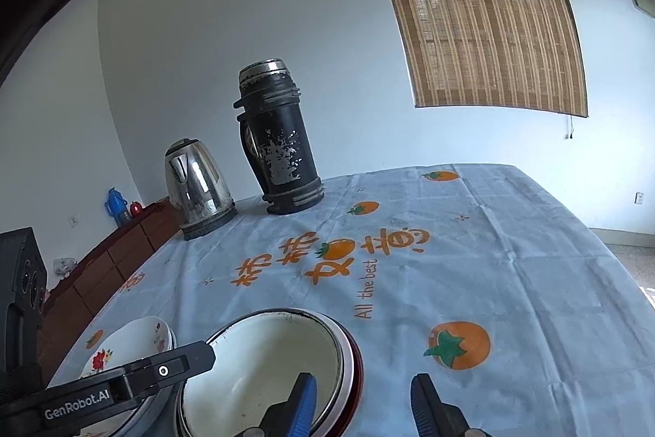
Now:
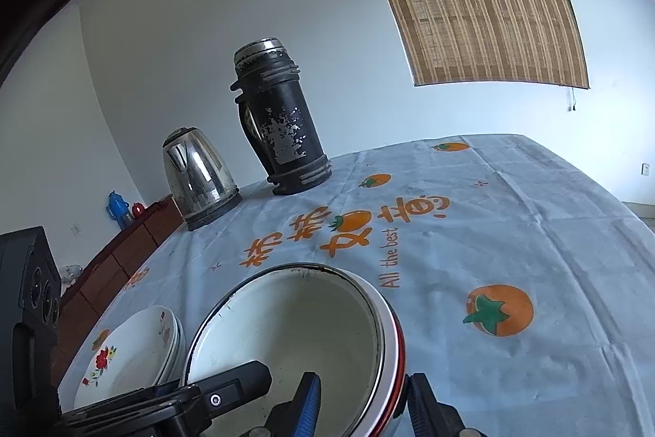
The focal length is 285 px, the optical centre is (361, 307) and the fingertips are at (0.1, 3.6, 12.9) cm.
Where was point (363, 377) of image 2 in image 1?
[325, 400]
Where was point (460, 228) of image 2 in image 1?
[434, 264]
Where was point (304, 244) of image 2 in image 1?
[290, 268]
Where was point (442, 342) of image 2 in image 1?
[402, 372]
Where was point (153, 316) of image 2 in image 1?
[149, 326]
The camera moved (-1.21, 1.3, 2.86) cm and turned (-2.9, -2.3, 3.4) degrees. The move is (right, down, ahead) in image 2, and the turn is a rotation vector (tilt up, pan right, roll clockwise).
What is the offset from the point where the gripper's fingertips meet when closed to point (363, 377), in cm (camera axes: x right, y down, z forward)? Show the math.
Match in image 1: (325, 400)
Lens distortion: too large to triangulate
Depth by eye ≈ 13.5 cm
Right of the camera = (x - centre x) × depth / focal length = (363 - 361) × 13.5 / 285 = 0.1 cm
Down from the camera = (y - centre y) × depth / focal length = (377 - 307) × 13.5 / 285 = 3.3 cm
Offset = (right, down, depth) - fingertips = (0.1, 3.3, 13.5) - (0.1, 3.6, 12.9) = (0.0, -0.3, 0.6) cm
Between the fingers? maybe
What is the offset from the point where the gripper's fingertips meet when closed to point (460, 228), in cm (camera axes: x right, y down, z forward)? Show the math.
Match in image 1: (434, 264)
Lens distortion: too large to triangulate
Depth by eye ≈ 28.0 cm
Right of the camera ≈ 10.5 cm
Down from the camera ≈ -8.3 cm
Offset = (right, down, depth) - fingertips = (10.5, -8.3, 28.0) - (0.1, 3.6, 12.9) = (10.4, -11.9, 15.1) cm
Between the fingers? no
